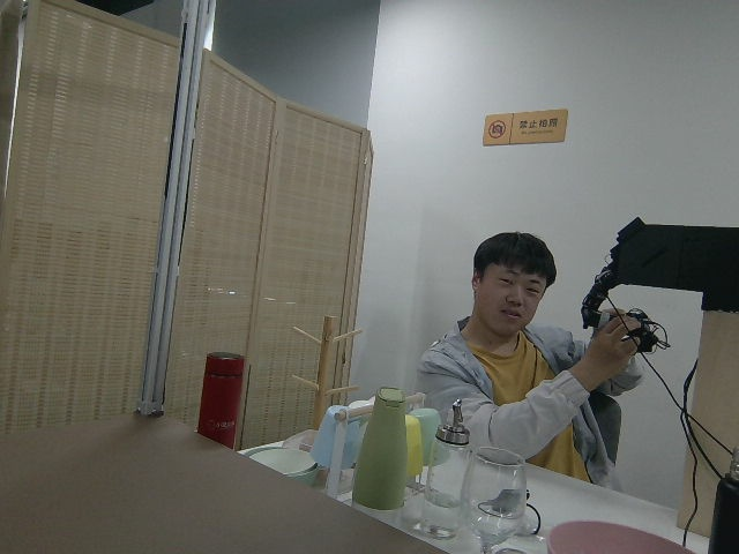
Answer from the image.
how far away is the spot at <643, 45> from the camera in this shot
About 7.4 feet.
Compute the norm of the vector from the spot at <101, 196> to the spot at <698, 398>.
About 4.5 feet.
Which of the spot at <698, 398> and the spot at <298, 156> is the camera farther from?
The spot at <298, 156>.
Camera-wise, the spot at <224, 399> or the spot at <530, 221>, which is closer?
The spot at <224, 399>.
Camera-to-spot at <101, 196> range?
About 4.4 feet.
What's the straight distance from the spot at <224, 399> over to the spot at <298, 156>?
About 3.8 feet.
